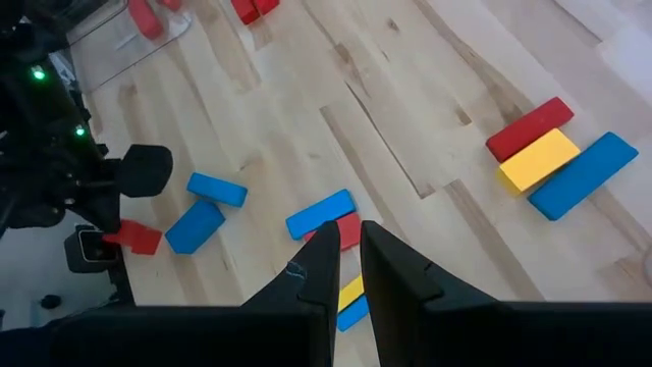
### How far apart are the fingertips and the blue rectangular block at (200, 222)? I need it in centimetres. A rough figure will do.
Approximately 31 cm

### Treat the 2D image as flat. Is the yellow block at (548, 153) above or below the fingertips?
Above

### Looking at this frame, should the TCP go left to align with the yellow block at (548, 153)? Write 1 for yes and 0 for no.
0

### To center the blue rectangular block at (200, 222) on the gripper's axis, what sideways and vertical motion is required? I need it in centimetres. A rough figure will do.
15 cm left / 12 cm down

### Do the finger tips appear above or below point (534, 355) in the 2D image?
Above

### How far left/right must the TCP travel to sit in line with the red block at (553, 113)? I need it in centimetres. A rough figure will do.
21 cm right

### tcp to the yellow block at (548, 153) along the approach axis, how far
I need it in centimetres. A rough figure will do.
Approximately 18 cm

